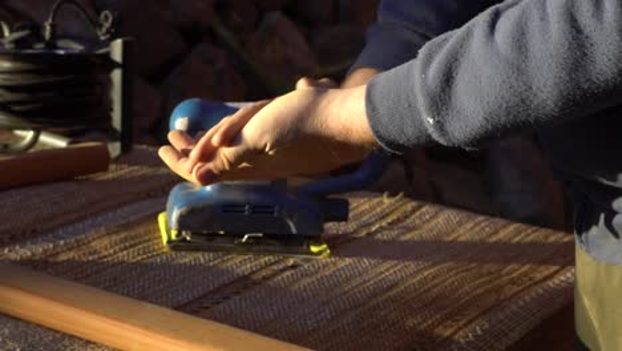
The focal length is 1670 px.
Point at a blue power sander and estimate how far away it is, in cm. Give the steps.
Location: (254, 202)
Edge pixels: (169, 194), (347, 213)
Size in pixels = sqrt((347 - 169)^2 + (213 - 194)^2) = 179 px
True size ≈ 18.5 cm
Depth = focal length * true size / size in pixels = 1670 * 18.5 / 179 = 172.6 cm
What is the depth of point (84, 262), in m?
1.624
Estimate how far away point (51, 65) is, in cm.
206.9
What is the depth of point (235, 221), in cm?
171.9
